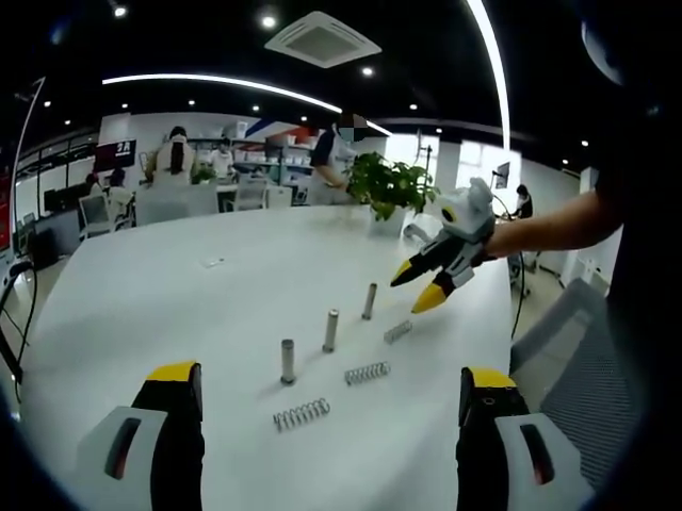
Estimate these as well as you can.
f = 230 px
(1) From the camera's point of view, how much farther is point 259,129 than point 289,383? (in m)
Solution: 3.79 m
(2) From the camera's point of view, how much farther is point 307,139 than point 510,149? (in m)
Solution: 1.45 m
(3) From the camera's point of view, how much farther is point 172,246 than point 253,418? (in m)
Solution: 0.37 m
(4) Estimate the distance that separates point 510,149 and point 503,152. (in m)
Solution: 0.28 m
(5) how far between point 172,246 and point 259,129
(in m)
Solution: 4.63 m
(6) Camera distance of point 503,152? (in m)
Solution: 3.51 m
